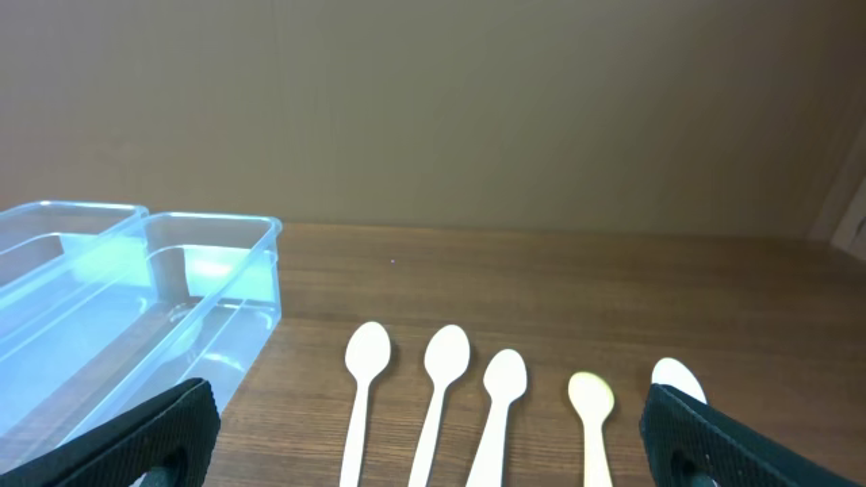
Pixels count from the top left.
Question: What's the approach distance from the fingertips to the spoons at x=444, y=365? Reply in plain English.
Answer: Only counting the approach direction, the spoons at x=444, y=365 is forward of the fingertip plane by 21.4 cm.

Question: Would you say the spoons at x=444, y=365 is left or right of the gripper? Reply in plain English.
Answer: The spoons at x=444, y=365 lies to the gripper's right.

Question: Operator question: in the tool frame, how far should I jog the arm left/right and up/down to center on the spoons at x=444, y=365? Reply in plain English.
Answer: The alignment correction needed for the spoons at x=444, y=365 in the end effector's frame is 1.1 cm right and 17.1 cm down.

